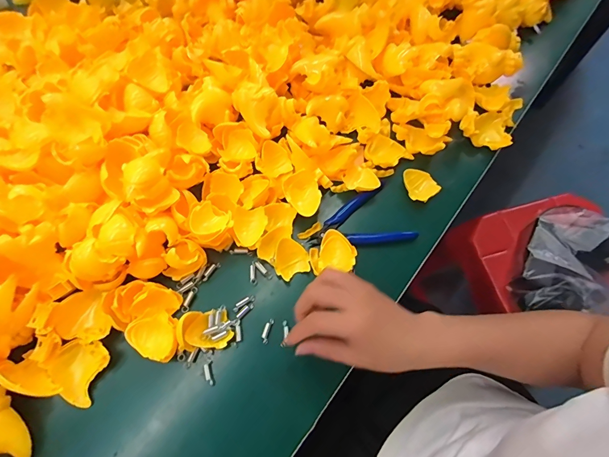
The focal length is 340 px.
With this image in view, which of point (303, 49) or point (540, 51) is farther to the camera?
point (540, 51)

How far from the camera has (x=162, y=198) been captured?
36.1 cm

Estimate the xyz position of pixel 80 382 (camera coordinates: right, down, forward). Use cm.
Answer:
(-22.0, 15.1, 33.8)

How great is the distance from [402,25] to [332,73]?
0.148 meters

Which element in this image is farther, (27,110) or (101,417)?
(27,110)

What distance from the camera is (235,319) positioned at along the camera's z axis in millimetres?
364

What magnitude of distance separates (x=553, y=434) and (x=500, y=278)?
463mm

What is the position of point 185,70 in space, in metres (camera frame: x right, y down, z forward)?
(-0.160, -0.213, 0.463)

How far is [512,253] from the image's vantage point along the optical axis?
646 mm

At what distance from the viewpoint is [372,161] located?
0.433m

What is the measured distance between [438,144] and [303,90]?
7.47 inches

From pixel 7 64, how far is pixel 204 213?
375mm

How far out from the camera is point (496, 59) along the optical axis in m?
0.460

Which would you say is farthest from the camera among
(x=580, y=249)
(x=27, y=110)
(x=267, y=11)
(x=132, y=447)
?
(x=580, y=249)

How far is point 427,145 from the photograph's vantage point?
0.436 meters

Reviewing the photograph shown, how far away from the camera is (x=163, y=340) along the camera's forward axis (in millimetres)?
334

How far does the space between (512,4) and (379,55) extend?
218 millimetres

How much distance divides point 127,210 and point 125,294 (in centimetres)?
8.4

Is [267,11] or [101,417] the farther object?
[267,11]

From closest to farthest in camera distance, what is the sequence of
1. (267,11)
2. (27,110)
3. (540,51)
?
(27,110)
(267,11)
(540,51)

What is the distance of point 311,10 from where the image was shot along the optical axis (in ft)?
1.513

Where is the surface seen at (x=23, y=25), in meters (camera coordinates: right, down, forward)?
(-0.387, -0.281, 0.476)

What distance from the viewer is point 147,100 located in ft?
1.310
